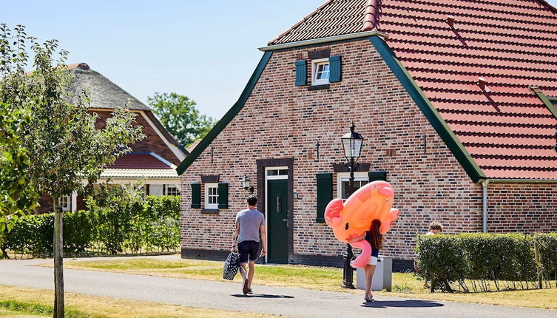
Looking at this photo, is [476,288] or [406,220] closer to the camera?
[476,288]

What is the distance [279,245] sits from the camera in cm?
2656

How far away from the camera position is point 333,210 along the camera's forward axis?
17.3 meters

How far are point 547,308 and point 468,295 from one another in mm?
2189

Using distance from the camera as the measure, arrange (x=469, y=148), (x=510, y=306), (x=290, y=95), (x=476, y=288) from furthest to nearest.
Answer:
(x=290, y=95) → (x=469, y=148) → (x=476, y=288) → (x=510, y=306)

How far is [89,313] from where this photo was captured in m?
15.4

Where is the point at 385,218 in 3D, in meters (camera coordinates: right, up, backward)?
(1.84, -1.03, -17.16)

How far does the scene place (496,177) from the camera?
21.9 m

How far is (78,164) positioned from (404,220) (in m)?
10.2

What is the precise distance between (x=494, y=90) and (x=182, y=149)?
3154 cm

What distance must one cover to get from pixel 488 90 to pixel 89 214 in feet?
44.1

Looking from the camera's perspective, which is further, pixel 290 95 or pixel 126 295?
pixel 290 95

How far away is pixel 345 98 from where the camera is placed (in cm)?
2483

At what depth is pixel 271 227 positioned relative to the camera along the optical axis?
2675 cm

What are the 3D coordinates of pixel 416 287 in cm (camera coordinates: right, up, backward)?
(268, -248, -1917)

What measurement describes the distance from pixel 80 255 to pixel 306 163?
9034mm

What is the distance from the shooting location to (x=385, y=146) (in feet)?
77.9

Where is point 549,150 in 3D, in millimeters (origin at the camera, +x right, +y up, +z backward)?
(6492, 203, -23688)

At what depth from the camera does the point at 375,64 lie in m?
24.1

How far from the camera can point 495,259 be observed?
18.5 metres

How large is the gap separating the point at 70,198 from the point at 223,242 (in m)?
19.4

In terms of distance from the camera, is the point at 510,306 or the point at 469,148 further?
the point at 469,148

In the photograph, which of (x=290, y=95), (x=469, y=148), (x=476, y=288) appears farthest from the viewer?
(x=290, y=95)
